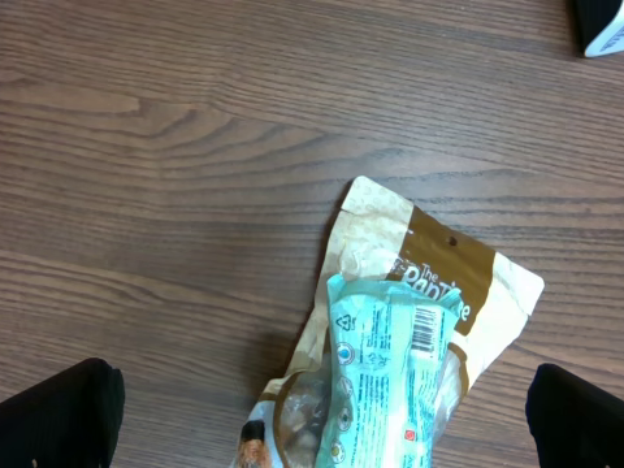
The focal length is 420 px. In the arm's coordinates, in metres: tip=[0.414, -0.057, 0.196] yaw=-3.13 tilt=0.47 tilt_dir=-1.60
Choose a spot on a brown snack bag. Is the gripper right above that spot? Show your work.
Brown snack bag: at (453, 265)
Spot straight below the gripper: (309, 287)
Gap right in the image ≈ 0.091 m
Gap up in the image ≈ 0.018 m
Image right, in the arm's axes = (cos(yaw), sin(yaw)) = (cos(-3.13), sin(-3.13)) = (-1.000, -0.012)
Image up, in the arm's axes = (-sin(yaw), cos(yaw)) = (0.012, -1.000)
Move = gap right * image right + gap up * image up = 0.091 * (-1.000, -0.012) + 0.018 * (0.012, -1.000) = (-0.091, -0.019) m
Target = tip + move = (0.414, -0.057) + (-0.091, -0.019) = (0.323, -0.076) m
Distance to move = sqrt((-0.091)^2 + (-0.019)^2) = 0.093 m
Lined up (within 0.02 m)? 0.093 >= 0.02, so no
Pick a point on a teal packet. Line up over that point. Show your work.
Teal packet: at (388, 364)
Spot straight below the gripper: (309, 287)
Gap right in the image ≈ 0.045 m
Gap up in the image ≈ -0.037 m
Image right, in the arm's axes = (cos(yaw), sin(yaw)) = (cos(-3.13), sin(-3.13)) = (-1.000, -0.012)
Image up, in the arm's axes = (-sin(yaw), cos(yaw)) = (0.012, -1.000)
Move = gap right * image right + gap up * image up = 0.045 * (-1.000, -0.012) + (-0.037) * (0.012, -1.000) = (-0.045, 0.036) m
Target = tip + move = (0.414, -0.057) + (-0.045, 0.036) = (0.369, -0.021) m
Distance to move = sqrt((-0.045)^2 + 0.036^2) = 0.058 m
Lined up before the move (within 0.02 m)? 0.058 >= 0.02, so no
